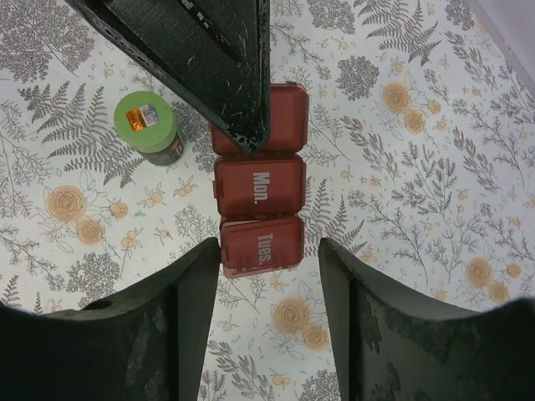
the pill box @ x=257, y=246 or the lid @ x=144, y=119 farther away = lid
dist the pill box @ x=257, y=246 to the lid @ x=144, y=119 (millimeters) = 187
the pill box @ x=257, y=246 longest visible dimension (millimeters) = 39
